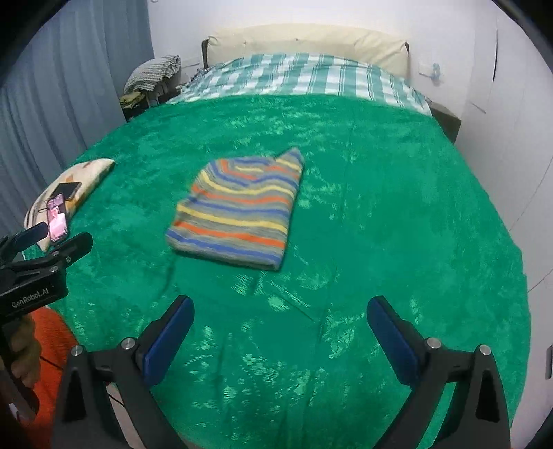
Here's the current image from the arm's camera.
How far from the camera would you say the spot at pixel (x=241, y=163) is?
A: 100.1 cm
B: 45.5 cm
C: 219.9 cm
B
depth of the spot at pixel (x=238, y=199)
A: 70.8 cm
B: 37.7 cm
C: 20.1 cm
B
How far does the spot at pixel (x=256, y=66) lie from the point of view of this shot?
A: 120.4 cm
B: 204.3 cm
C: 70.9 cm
A
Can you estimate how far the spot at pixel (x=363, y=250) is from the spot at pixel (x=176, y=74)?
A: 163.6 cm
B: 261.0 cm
B
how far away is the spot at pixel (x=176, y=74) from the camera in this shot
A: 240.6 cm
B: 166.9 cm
B
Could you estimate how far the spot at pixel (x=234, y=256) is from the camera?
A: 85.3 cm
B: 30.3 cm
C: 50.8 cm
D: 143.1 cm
B
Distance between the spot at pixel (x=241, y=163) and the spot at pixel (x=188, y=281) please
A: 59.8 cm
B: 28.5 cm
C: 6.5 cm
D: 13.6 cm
B
